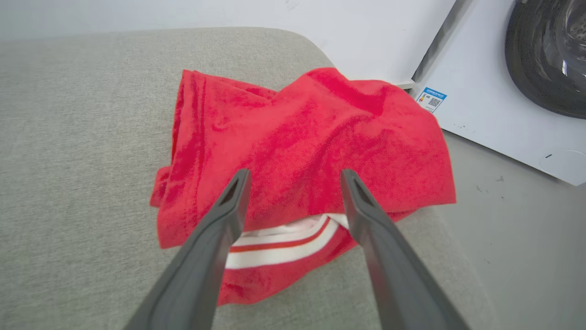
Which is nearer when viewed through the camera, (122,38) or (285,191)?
(285,191)

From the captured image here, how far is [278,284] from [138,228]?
94 millimetres

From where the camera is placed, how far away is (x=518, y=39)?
539 mm

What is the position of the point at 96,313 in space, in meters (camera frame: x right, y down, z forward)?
(-0.104, 0.080, 0.112)

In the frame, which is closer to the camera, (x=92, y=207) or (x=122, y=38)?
(x=92, y=207)

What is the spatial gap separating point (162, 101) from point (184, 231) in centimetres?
13.4

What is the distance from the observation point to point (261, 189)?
142 millimetres

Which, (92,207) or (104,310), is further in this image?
(92,207)

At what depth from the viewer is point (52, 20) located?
1.282ft

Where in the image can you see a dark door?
[545, 55]

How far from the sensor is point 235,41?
0.309 metres

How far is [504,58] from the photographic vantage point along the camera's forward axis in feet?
2.036

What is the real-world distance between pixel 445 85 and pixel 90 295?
0.928 m

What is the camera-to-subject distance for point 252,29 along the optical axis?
1.162 feet

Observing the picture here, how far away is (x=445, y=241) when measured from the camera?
0.545 feet

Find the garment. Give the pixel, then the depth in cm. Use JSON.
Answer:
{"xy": [297, 123], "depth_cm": 16.2}

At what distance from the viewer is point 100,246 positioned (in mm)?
129

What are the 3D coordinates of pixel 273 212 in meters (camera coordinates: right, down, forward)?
(-0.012, 0.031, 0.139)

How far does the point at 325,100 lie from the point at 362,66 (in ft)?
2.063
